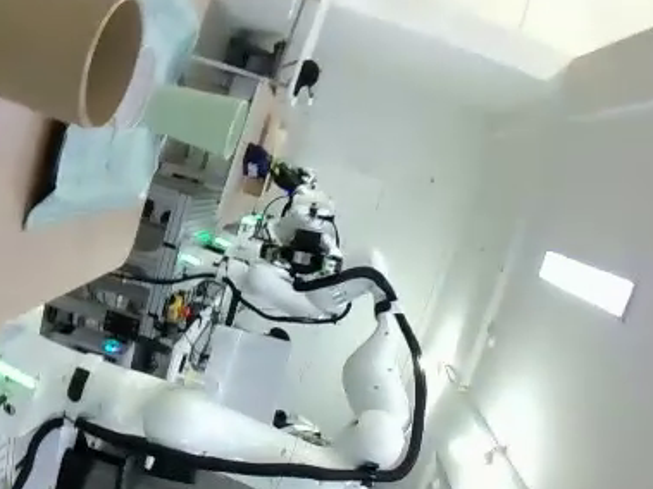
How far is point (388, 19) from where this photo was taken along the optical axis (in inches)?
158.10

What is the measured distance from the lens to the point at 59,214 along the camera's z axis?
28.83 inches

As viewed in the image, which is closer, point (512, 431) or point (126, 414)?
point (126, 414)

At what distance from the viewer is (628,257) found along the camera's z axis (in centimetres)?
269.0

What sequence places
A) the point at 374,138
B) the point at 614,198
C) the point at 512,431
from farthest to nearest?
the point at 374,138 → the point at 512,431 → the point at 614,198

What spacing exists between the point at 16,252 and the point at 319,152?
194.25 inches

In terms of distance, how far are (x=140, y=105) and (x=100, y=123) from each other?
0.434m

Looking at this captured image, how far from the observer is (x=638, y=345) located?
2363mm

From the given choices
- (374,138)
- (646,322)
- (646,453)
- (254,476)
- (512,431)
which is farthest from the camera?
(374,138)

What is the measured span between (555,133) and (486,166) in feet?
4.560

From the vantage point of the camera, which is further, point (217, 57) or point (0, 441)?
point (217, 57)

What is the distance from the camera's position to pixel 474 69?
4.419m

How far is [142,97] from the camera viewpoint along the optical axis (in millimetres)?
778

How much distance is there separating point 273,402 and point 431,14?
2.795m

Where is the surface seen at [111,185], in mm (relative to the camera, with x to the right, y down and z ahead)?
(-300, -87, 840)

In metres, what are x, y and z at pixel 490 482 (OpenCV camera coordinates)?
(0.930, 1.333, 3.267)

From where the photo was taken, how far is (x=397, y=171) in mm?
5530

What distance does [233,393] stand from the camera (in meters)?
2.605

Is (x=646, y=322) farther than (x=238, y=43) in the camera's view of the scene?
No

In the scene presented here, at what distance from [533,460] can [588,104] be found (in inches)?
86.84

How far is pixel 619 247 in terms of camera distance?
280.2cm

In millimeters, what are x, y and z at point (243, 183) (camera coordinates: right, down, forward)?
(-351, -263, 2641)

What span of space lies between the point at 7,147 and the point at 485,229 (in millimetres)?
4704
